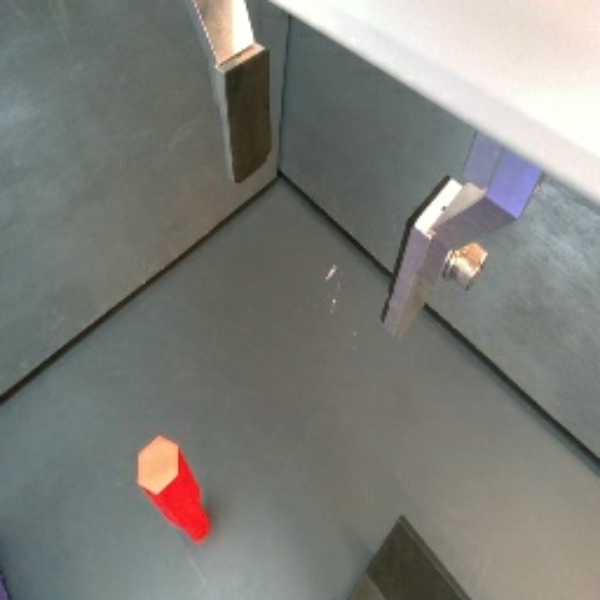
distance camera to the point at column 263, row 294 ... 363 mm.
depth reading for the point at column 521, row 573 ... 252 mm.
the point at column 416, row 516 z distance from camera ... 269 mm.
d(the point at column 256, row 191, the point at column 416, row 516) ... 297 mm.
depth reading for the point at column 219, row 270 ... 376 mm.
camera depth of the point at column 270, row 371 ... 323 mm.
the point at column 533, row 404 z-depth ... 311 mm.
